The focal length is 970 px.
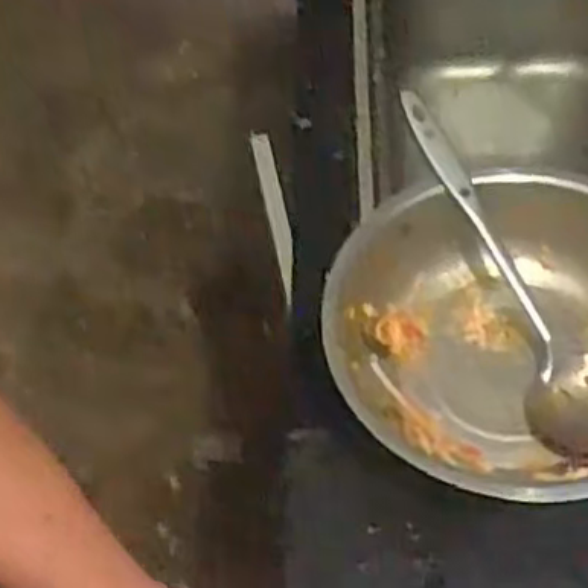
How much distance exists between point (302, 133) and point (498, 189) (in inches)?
8.25

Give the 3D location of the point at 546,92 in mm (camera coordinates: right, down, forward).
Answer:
(316, -250, 1237)

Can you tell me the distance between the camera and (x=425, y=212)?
759 millimetres

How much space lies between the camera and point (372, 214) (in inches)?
28.82

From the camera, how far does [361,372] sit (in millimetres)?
716

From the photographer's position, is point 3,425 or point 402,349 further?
point 402,349

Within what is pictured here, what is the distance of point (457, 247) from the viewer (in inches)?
30.24

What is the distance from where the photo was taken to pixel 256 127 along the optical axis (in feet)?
3.153

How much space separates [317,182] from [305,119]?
0.059 metres

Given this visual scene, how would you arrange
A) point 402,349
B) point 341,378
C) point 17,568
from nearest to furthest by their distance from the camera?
1. point 17,568
2. point 341,378
3. point 402,349

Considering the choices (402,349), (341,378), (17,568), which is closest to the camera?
(17,568)

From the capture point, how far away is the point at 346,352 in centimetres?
70.0

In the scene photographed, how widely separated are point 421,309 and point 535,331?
0.091 m

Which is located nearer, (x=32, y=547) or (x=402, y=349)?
(x=32, y=547)

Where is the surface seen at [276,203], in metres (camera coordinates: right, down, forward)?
(-0.016, -0.085, 0.937)

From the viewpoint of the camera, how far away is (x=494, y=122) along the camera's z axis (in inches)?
50.61

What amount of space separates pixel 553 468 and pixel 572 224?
0.670 ft

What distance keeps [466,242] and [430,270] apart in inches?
1.39

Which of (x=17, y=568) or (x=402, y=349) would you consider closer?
(x=17, y=568)

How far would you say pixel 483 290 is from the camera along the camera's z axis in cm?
77.4

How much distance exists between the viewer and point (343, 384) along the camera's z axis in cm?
68.4

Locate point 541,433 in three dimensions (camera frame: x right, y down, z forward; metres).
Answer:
(0.186, 0.104, 0.712)

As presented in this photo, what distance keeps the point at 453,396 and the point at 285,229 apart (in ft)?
0.935
